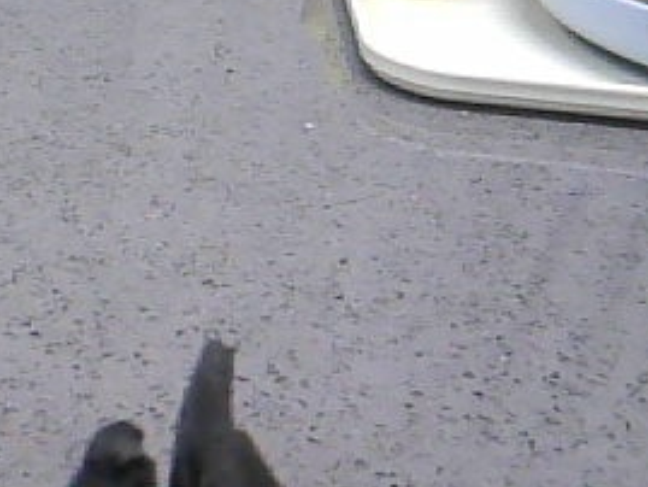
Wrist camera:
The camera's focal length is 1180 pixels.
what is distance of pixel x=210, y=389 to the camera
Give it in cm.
around 12.9 centimetres
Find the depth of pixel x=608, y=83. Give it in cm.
around 48.6 centimetres
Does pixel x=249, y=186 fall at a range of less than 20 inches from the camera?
yes
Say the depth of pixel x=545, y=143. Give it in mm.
around 421 millimetres
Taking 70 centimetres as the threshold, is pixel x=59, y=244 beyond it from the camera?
no
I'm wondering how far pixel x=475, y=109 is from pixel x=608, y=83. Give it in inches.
around 2.9 inches
